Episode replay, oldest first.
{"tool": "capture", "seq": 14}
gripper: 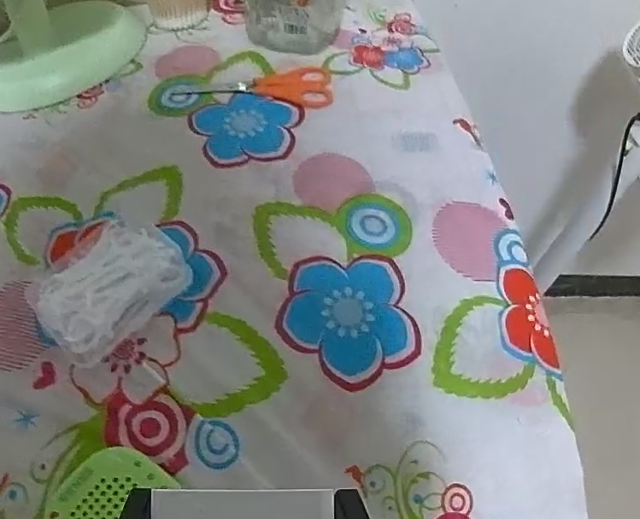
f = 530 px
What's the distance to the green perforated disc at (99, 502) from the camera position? 21.9 centimetres
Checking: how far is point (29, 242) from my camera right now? 31.7 centimetres
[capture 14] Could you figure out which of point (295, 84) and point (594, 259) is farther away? Point (594, 259)
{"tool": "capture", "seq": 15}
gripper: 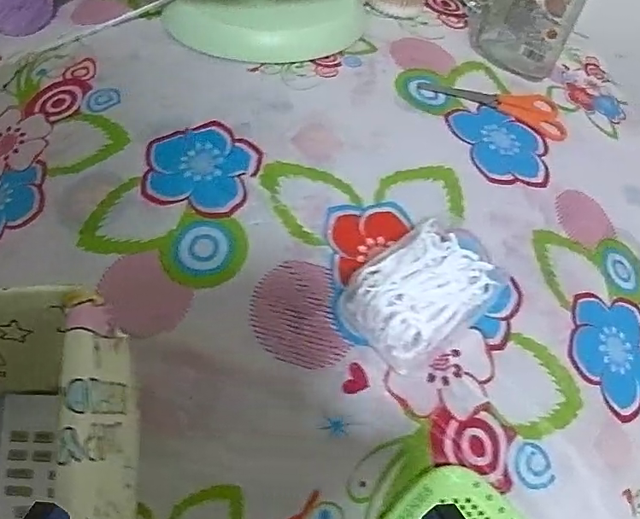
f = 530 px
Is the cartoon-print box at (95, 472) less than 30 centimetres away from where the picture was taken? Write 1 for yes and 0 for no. 1
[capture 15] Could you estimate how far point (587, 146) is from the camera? 40.1 centimetres
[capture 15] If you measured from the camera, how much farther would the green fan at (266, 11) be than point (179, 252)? 11.1 centimetres
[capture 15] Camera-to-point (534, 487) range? 24.3 centimetres
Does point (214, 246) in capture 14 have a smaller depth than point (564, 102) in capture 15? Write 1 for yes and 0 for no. 1
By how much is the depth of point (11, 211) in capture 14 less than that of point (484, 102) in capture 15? 7.0 centimetres
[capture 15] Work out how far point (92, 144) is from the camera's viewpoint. 33.0 centimetres
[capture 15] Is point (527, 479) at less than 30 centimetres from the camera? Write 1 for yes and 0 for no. 1
